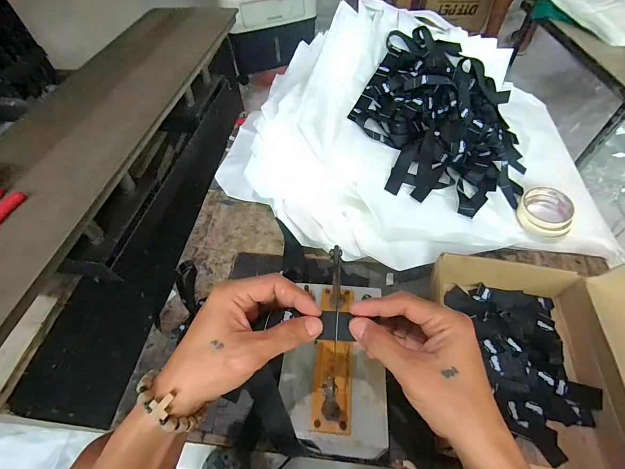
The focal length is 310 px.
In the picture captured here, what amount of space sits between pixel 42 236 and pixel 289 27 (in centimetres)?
125.8

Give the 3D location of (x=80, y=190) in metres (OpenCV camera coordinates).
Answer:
(-0.331, -0.063, 0.442)

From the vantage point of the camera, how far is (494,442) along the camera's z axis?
20.8 centimetres

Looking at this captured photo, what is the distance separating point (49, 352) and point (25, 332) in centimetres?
7.4

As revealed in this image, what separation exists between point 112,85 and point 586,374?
973 mm

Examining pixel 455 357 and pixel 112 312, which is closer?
pixel 455 357

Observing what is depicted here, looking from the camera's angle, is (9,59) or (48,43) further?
(48,43)

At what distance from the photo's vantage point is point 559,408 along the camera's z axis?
42.0 centimetres

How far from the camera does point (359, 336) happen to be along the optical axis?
0.843ft

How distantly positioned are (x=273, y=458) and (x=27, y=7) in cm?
146.4

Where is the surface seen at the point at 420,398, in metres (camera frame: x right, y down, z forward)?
(0.076, 0.116, 0.219)

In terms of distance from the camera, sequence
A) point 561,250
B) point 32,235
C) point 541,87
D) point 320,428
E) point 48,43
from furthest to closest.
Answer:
1. point 541,87
2. point 48,43
3. point 561,250
4. point 32,235
5. point 320,428

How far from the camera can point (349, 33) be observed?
661 mm

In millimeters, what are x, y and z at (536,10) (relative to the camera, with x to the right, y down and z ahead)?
(838, -837, 1164)

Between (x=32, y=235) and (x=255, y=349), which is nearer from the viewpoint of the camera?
(x=255, y=349)

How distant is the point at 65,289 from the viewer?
0.512 meters

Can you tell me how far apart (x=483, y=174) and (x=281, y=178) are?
363 millimetres

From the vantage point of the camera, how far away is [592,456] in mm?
380

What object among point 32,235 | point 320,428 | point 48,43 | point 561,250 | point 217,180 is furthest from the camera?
point 48,43

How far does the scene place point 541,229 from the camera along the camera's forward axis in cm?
55.1

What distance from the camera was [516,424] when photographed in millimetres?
408

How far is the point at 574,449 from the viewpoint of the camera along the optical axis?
389 mm

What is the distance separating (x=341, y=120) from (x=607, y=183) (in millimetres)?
1100
